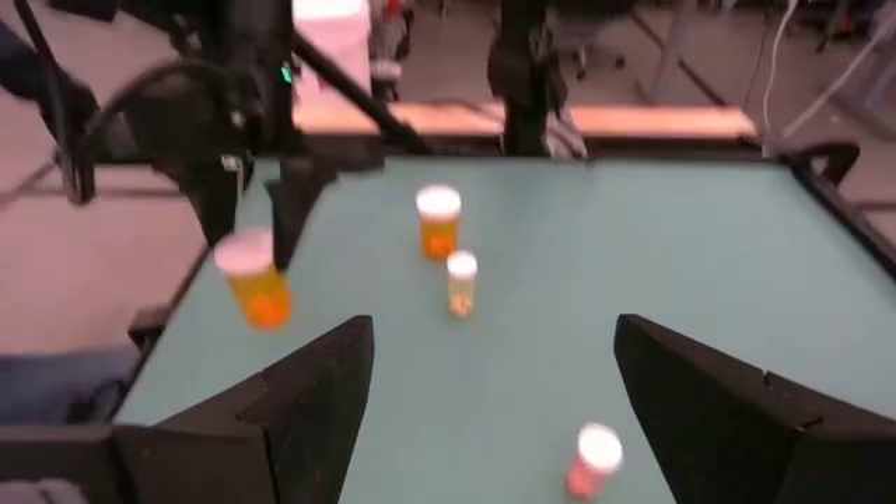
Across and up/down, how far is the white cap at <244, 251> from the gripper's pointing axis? Left by 15.4 cm; down by 5.3 cm
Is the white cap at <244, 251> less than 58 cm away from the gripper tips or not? Yes
